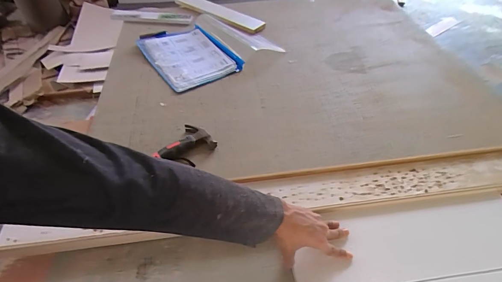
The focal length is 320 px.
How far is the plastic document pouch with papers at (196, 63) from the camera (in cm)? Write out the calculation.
Edge pixels: (136, 42), (244, 63)
Physical size ~ 39.7 cm
Size in the image = sqrt((244 - 136)**2 + (63 - 42)**2) = 110 px
Depth = focal length * physical size / size in the image = 320 * 39.7 / 110 = 115.5 cm
